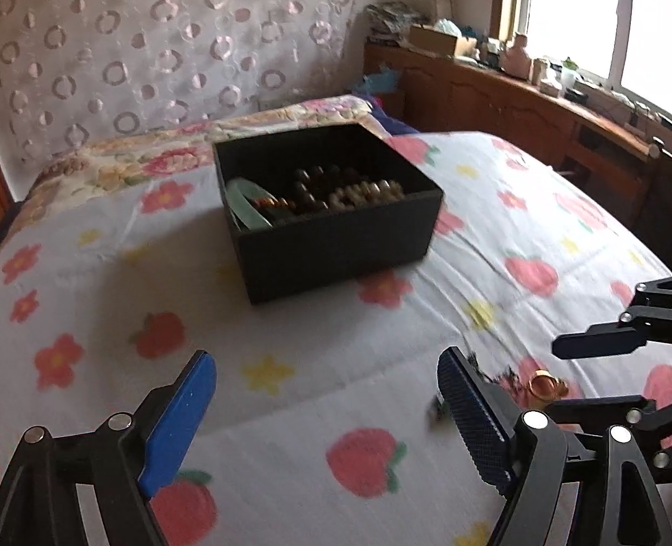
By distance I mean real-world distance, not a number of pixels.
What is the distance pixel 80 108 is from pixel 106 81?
22.0 centimetres

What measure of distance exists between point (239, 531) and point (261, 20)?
6.974 feet

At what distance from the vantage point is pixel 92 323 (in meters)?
0.17

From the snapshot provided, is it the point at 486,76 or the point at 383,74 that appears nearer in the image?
the point at 486,76

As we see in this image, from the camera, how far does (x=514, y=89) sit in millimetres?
1122

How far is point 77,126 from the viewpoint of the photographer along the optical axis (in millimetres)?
1342

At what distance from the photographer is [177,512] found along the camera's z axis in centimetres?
10.6

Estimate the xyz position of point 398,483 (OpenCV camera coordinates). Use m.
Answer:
(0.028, 0.093, 0.125)

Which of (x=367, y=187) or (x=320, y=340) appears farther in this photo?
(x=367, y=187)

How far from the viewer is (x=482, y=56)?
4.692ft

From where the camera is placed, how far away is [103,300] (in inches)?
7.49

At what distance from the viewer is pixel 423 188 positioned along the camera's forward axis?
20.8 centimetres

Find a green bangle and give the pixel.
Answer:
(248, 204)

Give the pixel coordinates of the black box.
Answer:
(328, 211)

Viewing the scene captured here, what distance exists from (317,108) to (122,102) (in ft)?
3.90

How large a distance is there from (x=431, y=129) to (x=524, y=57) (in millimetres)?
681

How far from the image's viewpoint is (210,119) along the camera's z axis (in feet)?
5.82

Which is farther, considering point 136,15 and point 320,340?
point 136,15

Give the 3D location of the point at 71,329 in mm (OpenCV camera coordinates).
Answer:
(-177, 40, 169)
